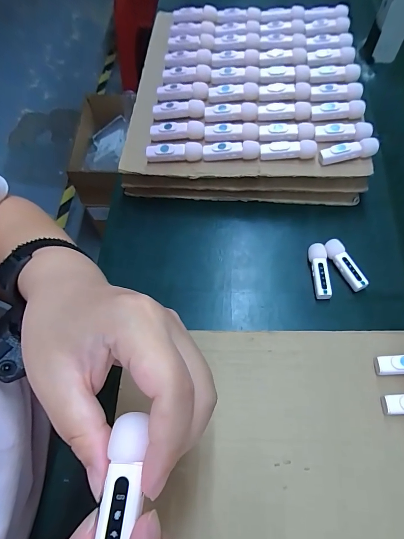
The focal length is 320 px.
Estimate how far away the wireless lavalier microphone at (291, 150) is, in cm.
36.2
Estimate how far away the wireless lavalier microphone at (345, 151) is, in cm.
36.0
